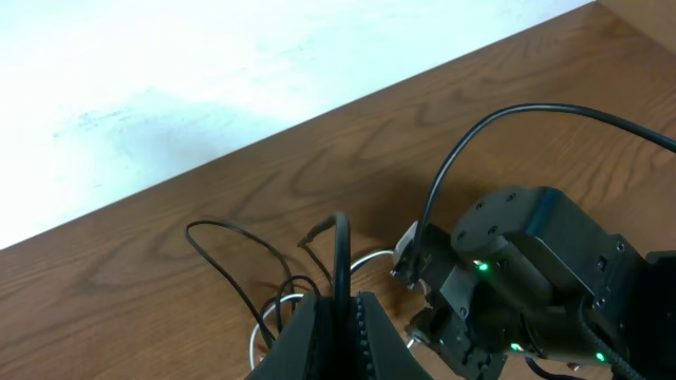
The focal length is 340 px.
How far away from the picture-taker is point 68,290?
422mm

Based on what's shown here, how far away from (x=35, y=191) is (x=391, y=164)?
0.459m

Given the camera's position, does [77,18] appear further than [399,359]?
Yes

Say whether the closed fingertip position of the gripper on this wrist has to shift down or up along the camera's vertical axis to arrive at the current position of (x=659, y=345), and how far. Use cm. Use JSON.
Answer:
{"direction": "down", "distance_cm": 4.3}

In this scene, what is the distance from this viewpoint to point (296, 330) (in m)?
0.070

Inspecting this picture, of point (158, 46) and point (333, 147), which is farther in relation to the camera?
point (333, 147)

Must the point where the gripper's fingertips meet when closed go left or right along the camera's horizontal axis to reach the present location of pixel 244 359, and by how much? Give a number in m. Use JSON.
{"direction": "left", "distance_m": 0.109}

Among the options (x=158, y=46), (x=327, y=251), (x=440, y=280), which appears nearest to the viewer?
(x=440, y=280)

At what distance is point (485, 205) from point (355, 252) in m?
0.252

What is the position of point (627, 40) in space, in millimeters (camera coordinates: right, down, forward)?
(584, -305, 690)

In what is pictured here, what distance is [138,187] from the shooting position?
0.485 m

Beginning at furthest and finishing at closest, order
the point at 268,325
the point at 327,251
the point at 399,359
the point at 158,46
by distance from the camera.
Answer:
the point at 327,251
the point at 268,325
the point at 158,46
the point at 399,359

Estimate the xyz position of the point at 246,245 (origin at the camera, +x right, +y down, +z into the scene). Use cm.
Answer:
(-12.5, 7.3, 45.8)

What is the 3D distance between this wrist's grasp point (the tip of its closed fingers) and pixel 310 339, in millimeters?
29

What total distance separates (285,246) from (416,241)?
8.83 inches

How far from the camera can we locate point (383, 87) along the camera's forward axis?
1.978ft

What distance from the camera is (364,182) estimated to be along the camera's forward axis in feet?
1.673

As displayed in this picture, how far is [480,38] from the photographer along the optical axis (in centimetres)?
63.7

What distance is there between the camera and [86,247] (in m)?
0.449

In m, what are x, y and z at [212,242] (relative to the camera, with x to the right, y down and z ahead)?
(-0.171, 0.069, 0.458)

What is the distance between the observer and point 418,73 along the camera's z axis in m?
0.625

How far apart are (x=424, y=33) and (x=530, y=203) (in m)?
0.442

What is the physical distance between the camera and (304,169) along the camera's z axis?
519 millimetres

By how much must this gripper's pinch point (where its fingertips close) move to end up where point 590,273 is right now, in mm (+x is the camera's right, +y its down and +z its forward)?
(130, 9, 80)

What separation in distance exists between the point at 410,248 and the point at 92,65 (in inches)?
13.66

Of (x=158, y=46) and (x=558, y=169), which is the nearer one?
(x=158, y=46)

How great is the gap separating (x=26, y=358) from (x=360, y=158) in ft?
1.561
